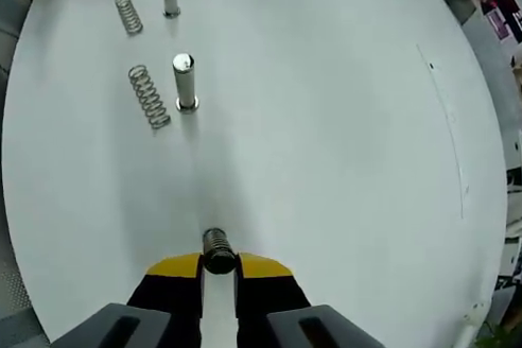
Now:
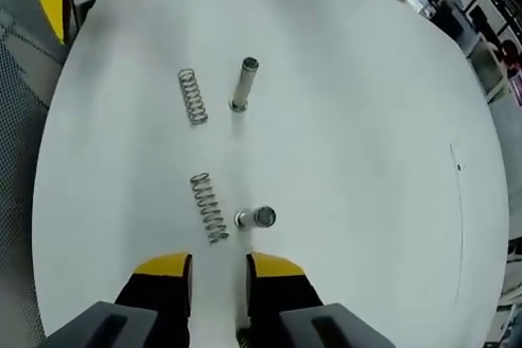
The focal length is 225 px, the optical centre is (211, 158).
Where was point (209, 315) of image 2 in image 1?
[162, 206]
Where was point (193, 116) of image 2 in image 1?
[127, 30]
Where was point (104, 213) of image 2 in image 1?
[57, 128]
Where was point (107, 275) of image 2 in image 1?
[63, 185]
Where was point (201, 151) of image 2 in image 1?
[135, 53]
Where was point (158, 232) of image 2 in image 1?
[102, 129]
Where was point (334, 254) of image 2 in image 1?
[289, 126]
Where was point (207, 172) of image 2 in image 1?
[142, 68]
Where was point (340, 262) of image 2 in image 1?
[298, 135]
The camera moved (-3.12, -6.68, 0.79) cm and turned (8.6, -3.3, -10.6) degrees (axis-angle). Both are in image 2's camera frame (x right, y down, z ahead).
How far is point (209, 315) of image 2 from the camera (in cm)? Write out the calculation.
Match in image 1: (162, 206)
Lens distortion: too large to triangulate
Estimated depth ≈ 13.6 cm
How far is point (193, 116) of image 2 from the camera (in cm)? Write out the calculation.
Match in image 1: (127, 30)
Lens distortion: too large to triangulate
Estimated depth ≈ 18.7 cm
